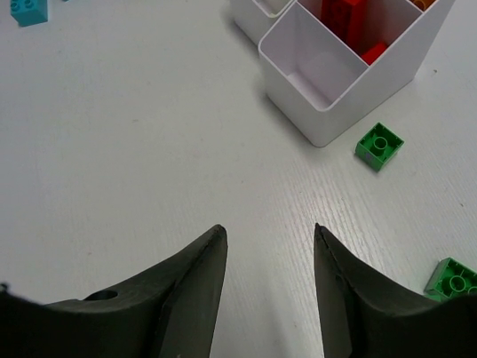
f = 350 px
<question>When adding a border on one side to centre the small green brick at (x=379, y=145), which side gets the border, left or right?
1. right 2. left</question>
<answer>1</answer>
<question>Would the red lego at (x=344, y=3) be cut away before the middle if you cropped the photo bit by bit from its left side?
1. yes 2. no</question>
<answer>2</answer>
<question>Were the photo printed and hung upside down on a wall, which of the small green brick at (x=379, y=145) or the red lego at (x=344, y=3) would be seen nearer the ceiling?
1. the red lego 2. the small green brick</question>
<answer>2</answer>
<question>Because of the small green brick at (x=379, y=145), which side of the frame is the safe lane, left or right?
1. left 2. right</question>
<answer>1</answer>
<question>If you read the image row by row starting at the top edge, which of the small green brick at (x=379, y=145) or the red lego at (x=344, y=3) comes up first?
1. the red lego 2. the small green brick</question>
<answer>1</answer>
